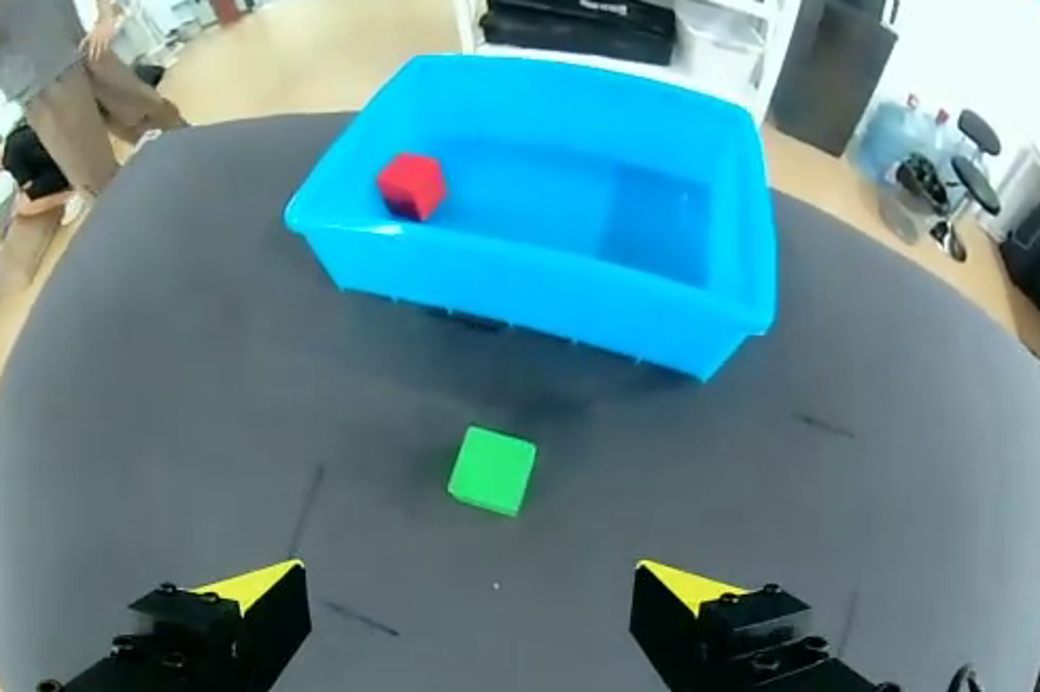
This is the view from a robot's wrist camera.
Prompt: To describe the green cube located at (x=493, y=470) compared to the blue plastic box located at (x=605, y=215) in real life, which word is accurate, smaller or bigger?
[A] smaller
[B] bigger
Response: [A] smaller

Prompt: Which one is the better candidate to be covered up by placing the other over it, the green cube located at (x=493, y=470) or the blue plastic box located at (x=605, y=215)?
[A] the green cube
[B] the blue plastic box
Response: [A] the green cube

